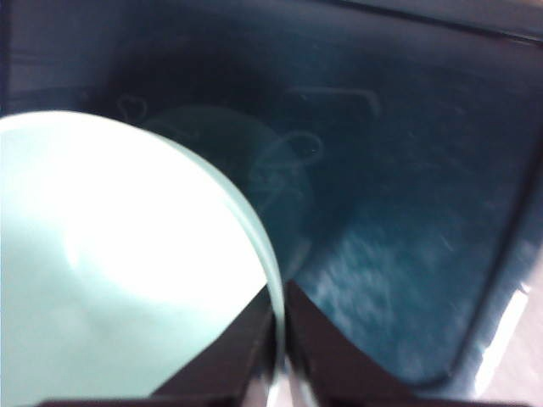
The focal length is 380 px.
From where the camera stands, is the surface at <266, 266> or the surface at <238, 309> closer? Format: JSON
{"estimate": "surface at <266, 266>"}
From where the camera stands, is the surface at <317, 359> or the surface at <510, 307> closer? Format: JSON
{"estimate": "surface at <317, 359>"}
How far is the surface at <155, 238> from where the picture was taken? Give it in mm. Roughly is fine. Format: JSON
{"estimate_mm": 153}
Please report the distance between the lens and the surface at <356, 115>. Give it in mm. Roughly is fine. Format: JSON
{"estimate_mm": 143}
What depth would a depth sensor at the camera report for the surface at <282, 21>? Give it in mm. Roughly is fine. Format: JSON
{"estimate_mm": 139}
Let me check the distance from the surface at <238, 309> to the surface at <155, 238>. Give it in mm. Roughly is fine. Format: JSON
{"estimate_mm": 45}
